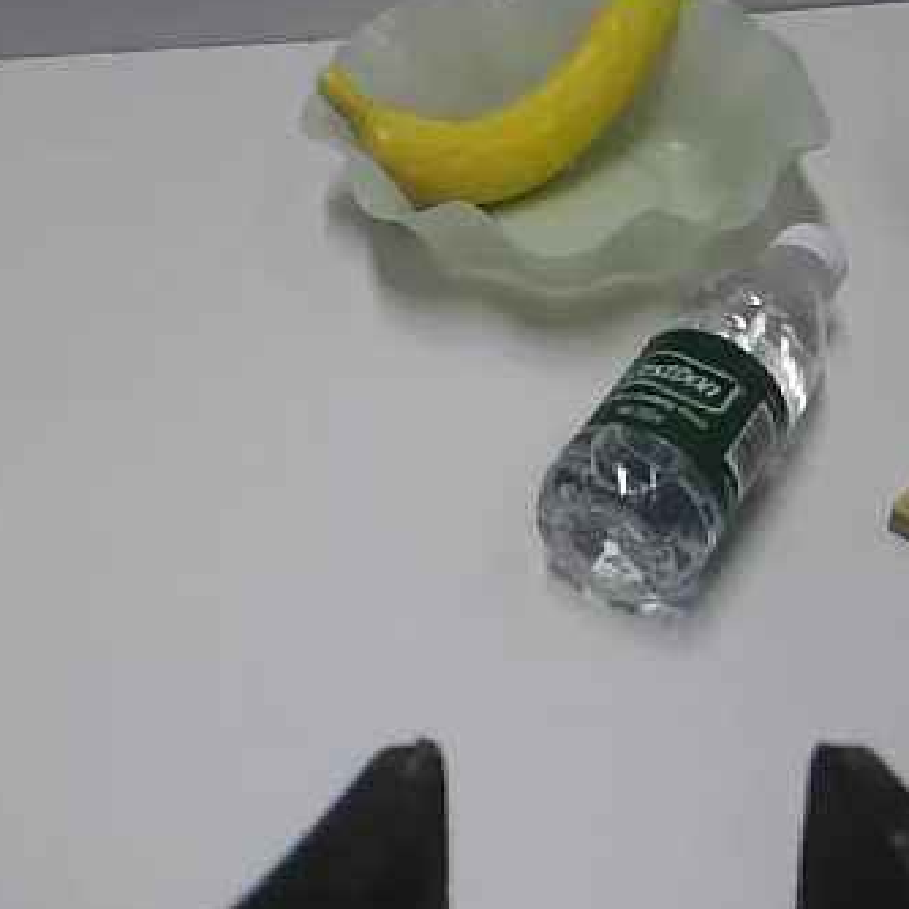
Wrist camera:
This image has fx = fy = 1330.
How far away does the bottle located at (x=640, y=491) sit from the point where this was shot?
16.3 inches
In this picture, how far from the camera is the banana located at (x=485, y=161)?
22.5 inches
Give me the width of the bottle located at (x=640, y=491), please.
2.2 inches
